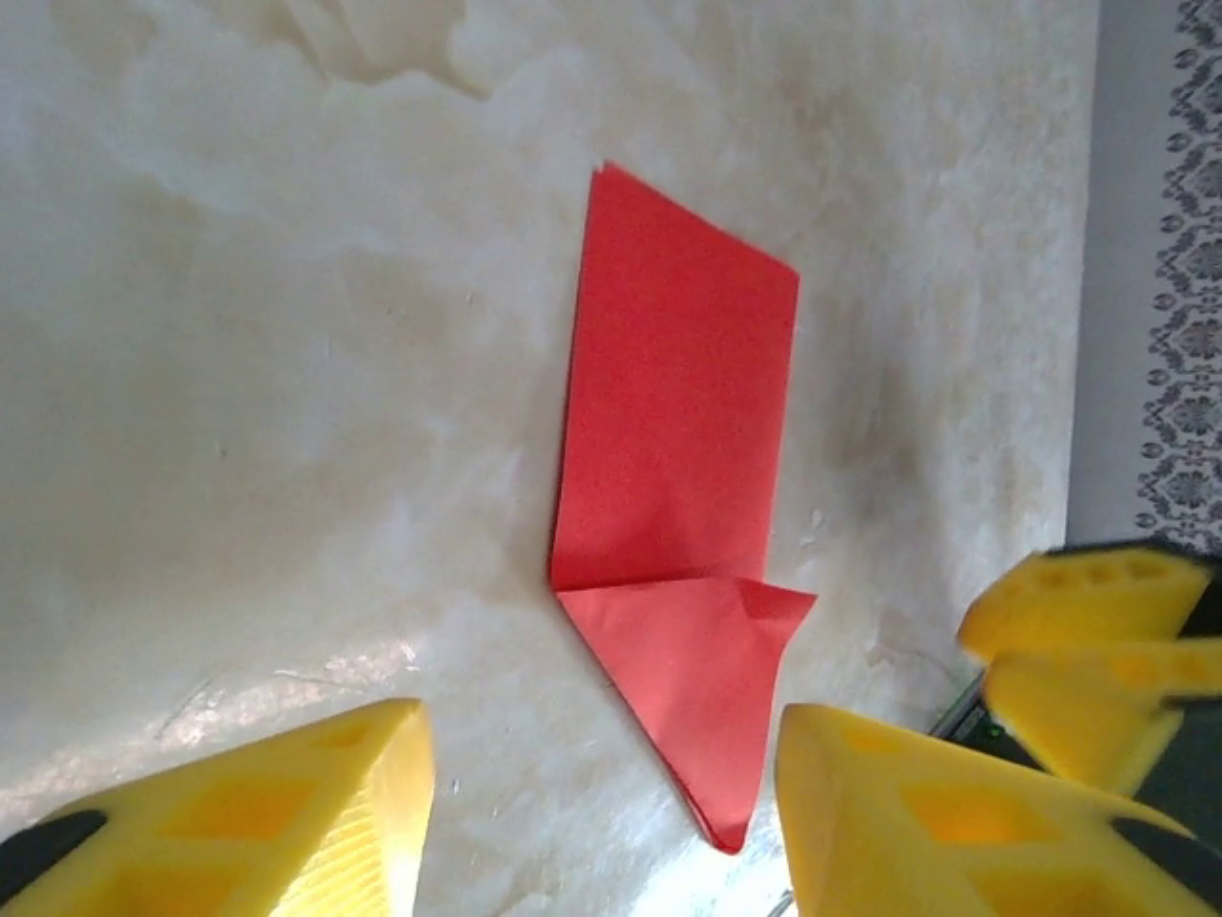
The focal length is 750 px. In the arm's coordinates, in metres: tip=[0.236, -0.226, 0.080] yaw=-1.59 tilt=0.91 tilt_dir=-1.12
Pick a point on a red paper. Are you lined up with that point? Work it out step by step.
Red paper: pixel (684, 310)
Spot straight below the gripper: (328, 629)
Gap right in the image ≈ 0.105 m
Gap up in the image ≈ 0.067 m
Image right, in the arm's axes = (cos(yaw), sin(yaw)) = (cos(-1.59), sin(-1.59)) = (-0.019, -1.000)
Image up, in the arm's axes = (-sin(yaw), cos(yaw)) = (1.000, -0.019)
Move = gap right * image right + gap up * image up = 0.105 * (-0.019, -1.000) + 0.067 * (1.000, -0.019) = (0.065, -0.106) m
Goal = tip + move = (0.236, -0.226) + (0.065, -0.106) = (0.301, -0.332) m
Length of the move = sqrt(0.065^2 + (-0.106)^2) = 0.124 m
Lined up (within 0.02 m)? 0.124 >= 0.02, so no
